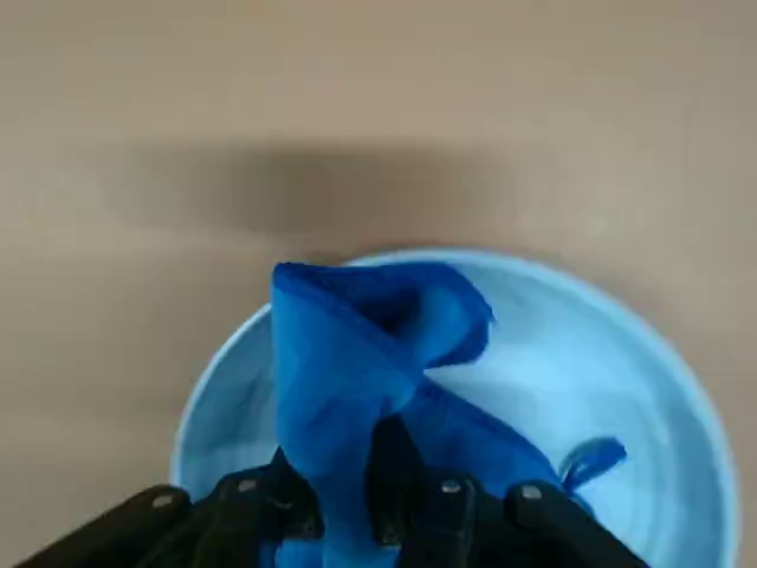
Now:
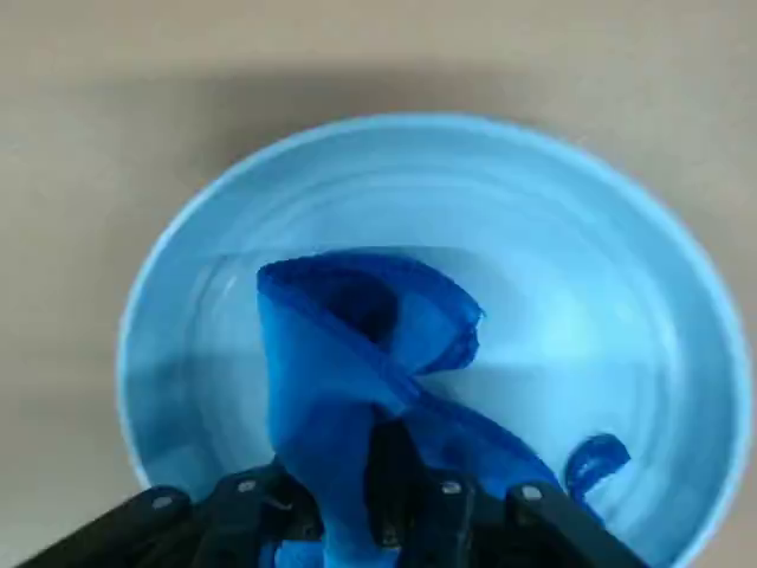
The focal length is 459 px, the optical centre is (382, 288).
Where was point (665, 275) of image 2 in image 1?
[661, 390]
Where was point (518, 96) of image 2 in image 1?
[542, 233]
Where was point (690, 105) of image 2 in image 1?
[679, 251]
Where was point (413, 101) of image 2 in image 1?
[455, 229]
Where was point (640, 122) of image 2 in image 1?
[640, 261]
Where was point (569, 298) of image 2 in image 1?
[579, 402]
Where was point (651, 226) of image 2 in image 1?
[650, 351]
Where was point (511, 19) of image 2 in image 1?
[538, 174]
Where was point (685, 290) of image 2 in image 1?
[678, 404]
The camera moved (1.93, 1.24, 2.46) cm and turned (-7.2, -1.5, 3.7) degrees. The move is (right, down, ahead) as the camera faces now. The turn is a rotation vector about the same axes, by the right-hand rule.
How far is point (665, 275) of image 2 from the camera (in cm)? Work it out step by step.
Match in image 1: (661, 390)
Lens distortion: small
With the camera's turn undone = (661, 390) rotated by (7.2, 1.5, -3.7) degrees = (677, 314)
Shift in y = 314 - 275 = 39 px
Pixels from centre = 314 - 288 = 26 px
Depth = (focal length * move down - pixels from centre * move ahead) / shift = (459 * 1.24 - 26 * 2.46) / 39 = (569.16 - 63.96) / 39 = 505.2 / 39 = 13.0 cm
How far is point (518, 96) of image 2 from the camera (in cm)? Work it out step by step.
Match in image 1: (542, 233)
Lens distortion: small
With the camera's turn undone = (542, 233) rotated by (7.2, 1.5, -3.7) degrees = (554, 161)
Shift in y = 161 - 96 = 65 px
Pixels from centre = 161 - 288 = -127 px
Depth = (focal length * move down - pixels from centre * move ahead) / shift = (459 * 1.24 - (-127) * 2.46) / 65 = (569.16 - (-312.42)) / 65 = 881.58 / 65 = 13.6 cm
